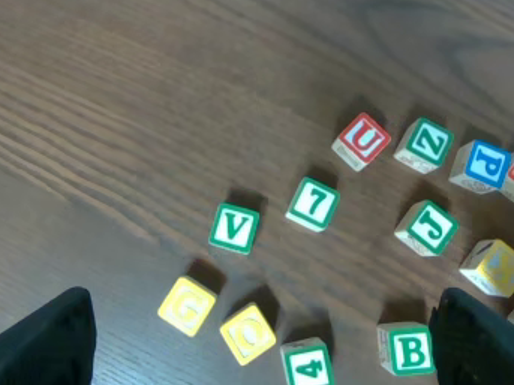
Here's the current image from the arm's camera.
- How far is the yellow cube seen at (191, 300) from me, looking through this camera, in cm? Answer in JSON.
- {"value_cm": 33.5}
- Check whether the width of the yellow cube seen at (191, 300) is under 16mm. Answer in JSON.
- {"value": false}
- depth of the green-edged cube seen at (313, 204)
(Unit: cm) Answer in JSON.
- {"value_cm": 35.4}
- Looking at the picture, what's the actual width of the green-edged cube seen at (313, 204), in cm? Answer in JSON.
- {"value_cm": 3.0}
